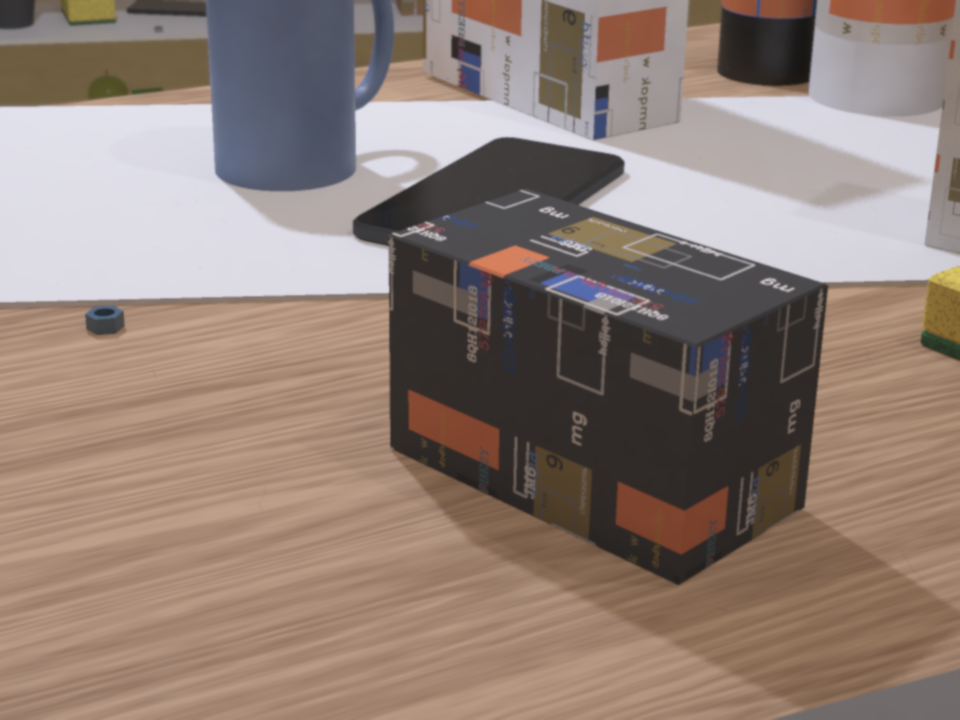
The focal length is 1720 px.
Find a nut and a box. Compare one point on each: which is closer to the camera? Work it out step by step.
Nut: pixel (104, 320), depth ≈ 66.5 cm
Box: pixel (605, 376), depth ≈ 50.3 cm
Compare the depths: 50.3 < 66.5
Answer: box
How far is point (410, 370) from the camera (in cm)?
56.4
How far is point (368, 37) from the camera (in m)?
4.812
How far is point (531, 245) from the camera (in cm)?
54.4
